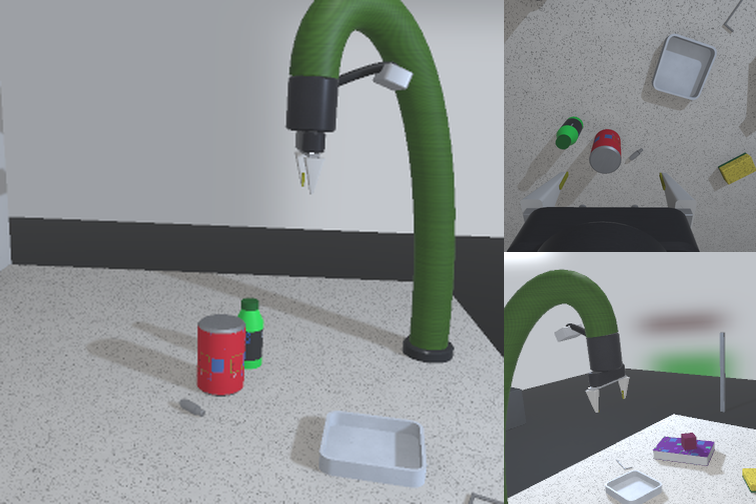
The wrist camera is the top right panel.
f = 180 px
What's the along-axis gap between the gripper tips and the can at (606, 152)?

21.2 centimetres

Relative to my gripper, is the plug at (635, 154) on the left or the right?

Right

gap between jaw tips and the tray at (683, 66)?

37.3 centimetres

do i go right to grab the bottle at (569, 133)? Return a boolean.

False

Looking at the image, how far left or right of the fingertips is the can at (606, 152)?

Left by 3.5 centimetres

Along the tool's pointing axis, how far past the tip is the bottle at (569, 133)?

22.6 centimetres

